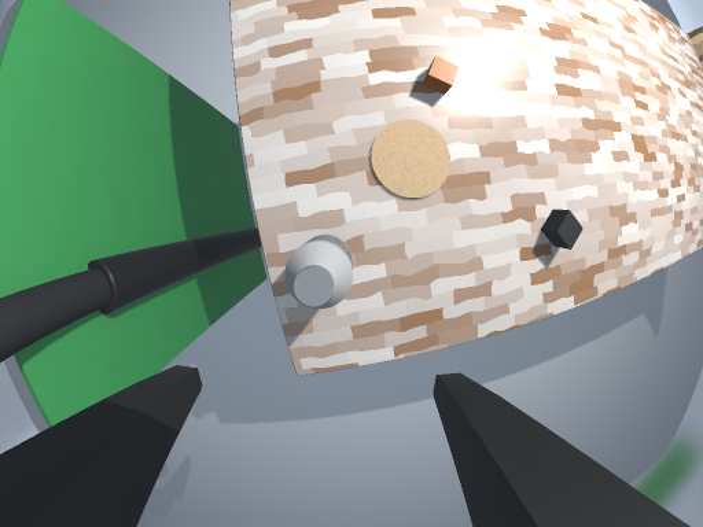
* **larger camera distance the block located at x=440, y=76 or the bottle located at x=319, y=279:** block
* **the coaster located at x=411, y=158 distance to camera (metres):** 0.324
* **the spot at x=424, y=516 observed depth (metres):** 1.647
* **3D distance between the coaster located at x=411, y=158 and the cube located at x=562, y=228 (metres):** 0.220
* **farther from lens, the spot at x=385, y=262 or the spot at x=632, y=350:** spot at x=632, y=350
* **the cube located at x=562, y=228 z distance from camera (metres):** 0.305
